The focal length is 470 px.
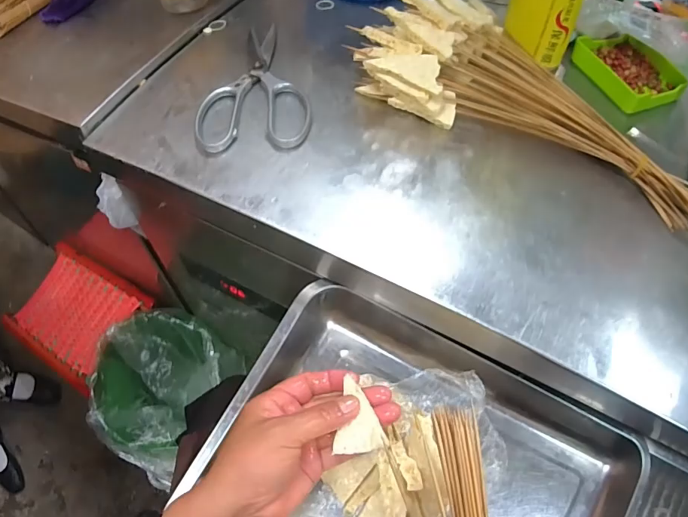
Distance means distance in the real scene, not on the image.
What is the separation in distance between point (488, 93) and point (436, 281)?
23.0 centimetres

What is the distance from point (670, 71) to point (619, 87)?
21.4 centimetres

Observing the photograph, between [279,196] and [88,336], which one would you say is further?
[88,336]

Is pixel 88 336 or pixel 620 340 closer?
pixel 620 340

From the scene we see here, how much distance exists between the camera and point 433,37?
1.346ft

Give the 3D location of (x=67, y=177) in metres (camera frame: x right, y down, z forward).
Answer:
(-0.676, -0.210, 0.989)

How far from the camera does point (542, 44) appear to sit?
0.474 meters

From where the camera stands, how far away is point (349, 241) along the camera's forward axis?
0.372 meters

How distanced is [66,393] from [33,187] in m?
0.562

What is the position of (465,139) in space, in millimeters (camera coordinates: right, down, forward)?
(121, -117, 438)

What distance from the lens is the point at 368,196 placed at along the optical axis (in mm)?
396

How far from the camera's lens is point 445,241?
375 millimetres

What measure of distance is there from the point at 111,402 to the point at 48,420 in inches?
17.85

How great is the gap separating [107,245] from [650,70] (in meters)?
1.035

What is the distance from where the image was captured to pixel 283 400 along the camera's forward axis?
311 mm

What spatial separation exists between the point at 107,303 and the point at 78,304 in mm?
74

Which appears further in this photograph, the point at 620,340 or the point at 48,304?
the point at 48,304

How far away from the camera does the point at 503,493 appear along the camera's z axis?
382mm

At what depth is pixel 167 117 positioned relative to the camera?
0.449 metres

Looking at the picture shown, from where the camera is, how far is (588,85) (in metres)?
0.514

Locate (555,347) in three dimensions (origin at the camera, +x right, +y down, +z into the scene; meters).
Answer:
(0.167, 0.067, 0.332)
